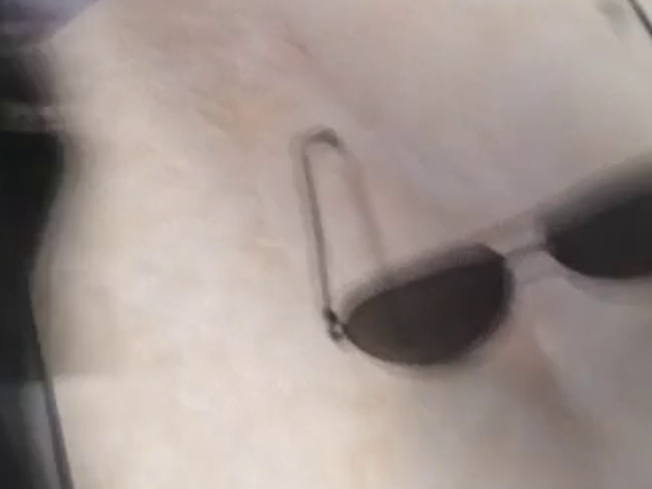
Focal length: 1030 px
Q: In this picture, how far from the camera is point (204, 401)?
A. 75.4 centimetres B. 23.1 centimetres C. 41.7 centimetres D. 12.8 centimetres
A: C.
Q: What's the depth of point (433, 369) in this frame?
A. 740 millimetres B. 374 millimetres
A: B.
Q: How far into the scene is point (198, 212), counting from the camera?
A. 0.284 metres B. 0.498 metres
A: B.
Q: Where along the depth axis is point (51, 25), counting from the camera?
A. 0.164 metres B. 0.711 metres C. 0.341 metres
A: B.
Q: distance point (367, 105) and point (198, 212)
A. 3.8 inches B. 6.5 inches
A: A.
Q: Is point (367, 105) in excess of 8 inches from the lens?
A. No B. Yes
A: B.
